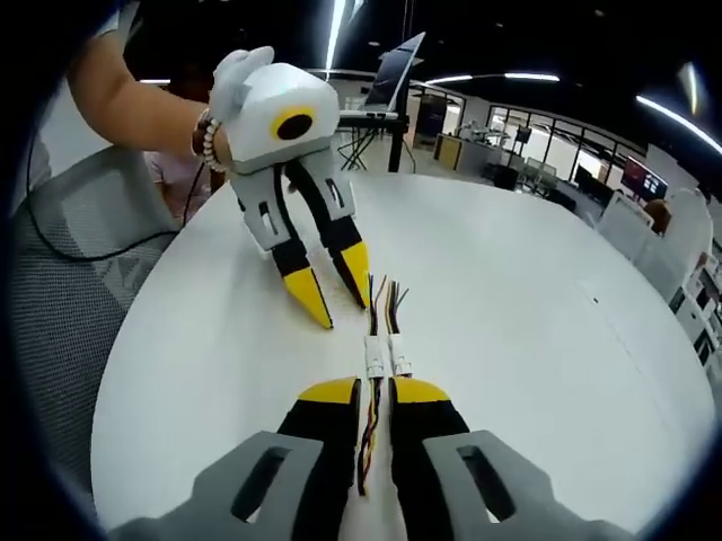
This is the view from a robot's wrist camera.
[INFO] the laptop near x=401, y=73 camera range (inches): 16.2
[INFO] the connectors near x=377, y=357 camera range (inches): 6.3
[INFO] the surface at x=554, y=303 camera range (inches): 8.9
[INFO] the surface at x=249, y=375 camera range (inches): 5.3
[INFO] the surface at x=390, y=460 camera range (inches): 4.1
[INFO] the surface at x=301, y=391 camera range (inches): 5.2
